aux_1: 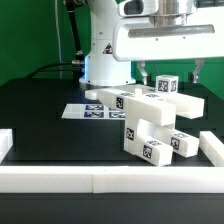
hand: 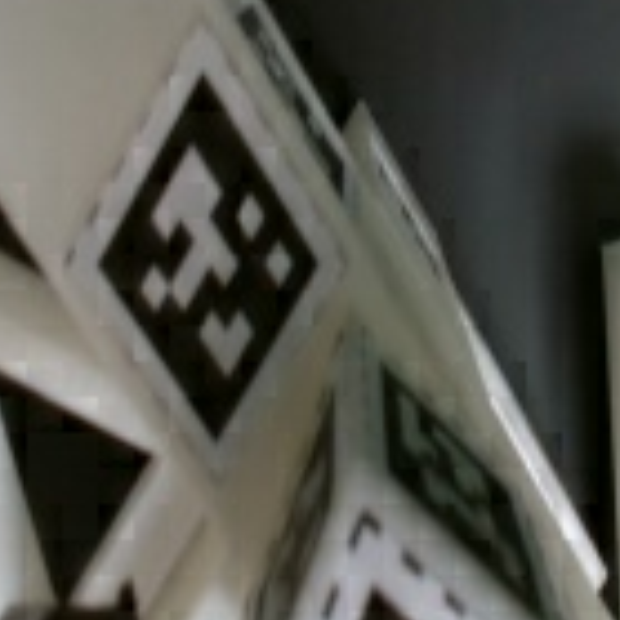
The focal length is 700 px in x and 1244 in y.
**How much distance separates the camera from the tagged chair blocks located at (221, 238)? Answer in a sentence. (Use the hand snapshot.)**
The tagged chair blocks located at (221, 238) sit about 9.4 cm away.

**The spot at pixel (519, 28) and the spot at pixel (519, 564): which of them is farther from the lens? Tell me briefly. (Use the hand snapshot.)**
It's the spot at pixel (519, 28).

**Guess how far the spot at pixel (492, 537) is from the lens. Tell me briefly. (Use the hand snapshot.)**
Looks like 7.8 cm.

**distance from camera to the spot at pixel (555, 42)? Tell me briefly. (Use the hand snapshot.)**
Its depth is about 18.5 cm.

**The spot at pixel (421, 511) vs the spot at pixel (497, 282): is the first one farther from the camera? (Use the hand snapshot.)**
no

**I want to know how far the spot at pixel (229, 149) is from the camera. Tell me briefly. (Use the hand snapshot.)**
Depth: 9.2 cm.

